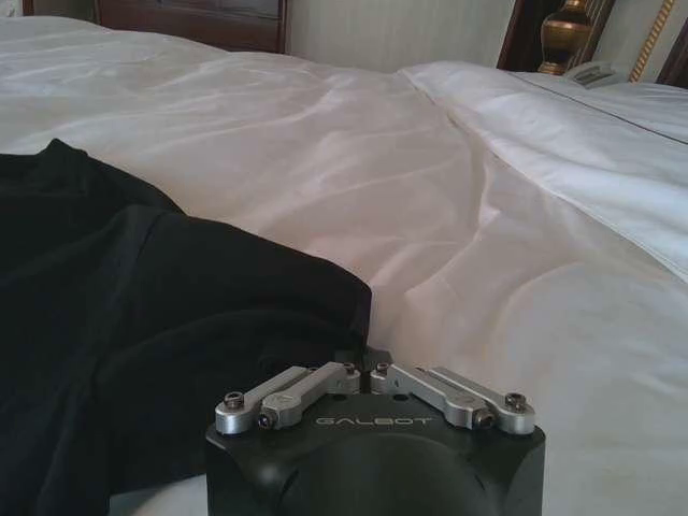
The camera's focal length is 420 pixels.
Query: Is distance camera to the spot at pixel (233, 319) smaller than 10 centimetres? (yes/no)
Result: No.
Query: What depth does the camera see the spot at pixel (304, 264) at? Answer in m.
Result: That's 0.245 metres.
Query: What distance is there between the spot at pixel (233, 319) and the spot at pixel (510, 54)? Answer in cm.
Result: About 333.2 centimetres, straight-line.
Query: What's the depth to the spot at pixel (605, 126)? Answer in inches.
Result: That's 22.0 inches.
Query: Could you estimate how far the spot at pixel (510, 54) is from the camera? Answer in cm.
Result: The camera is 291.7 centimetres from the spot at pixel (510, 54).
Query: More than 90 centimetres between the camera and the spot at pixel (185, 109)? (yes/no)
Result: No.
